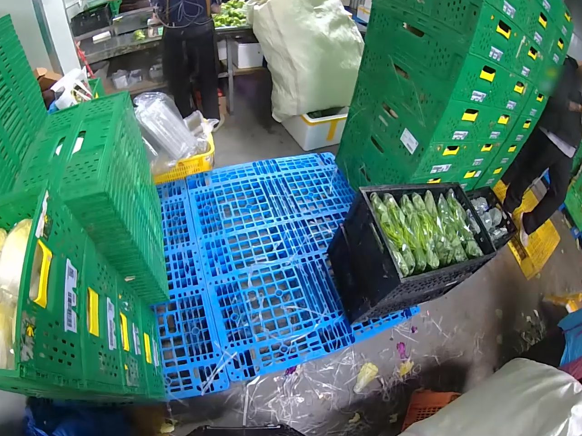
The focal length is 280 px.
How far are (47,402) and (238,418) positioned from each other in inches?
35.83

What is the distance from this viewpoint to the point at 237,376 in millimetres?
988

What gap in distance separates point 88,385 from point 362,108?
62.92 inches

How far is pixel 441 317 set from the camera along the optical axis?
4.708 ft

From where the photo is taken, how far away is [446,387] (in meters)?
1.24

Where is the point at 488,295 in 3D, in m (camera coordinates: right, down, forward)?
(1.482, 0.528, 1.609)

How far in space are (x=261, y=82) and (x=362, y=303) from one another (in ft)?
6.04

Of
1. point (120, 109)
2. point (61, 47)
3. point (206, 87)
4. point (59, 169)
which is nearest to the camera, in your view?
point (59, 169)

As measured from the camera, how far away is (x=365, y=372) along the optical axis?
1.21 meters

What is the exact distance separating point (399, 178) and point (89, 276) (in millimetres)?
1290

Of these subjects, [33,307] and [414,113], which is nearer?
[33,307]

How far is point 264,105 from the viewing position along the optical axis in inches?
82.48

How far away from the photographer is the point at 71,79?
92.0 cm

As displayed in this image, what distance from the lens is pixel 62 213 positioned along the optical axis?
0.45 m

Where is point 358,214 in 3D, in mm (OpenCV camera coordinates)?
(262, -15, 1064)

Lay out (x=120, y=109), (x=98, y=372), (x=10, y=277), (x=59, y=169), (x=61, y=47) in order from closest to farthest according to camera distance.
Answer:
1. (x=10, y=277)
2. (x=98, y=372)
3. (x=59, y=169)
4. (x=120, y=109)
5. (x=61, y=47)

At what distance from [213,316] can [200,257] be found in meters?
0.30

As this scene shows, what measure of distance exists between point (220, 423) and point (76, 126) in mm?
1356

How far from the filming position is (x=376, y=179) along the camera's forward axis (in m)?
1.46

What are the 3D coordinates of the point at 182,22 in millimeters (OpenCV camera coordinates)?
(-542, -1117, 1193)

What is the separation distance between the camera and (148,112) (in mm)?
1233

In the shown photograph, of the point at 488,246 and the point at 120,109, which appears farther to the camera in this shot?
the point at 488,246

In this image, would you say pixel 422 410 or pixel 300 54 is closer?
pixel 422 410
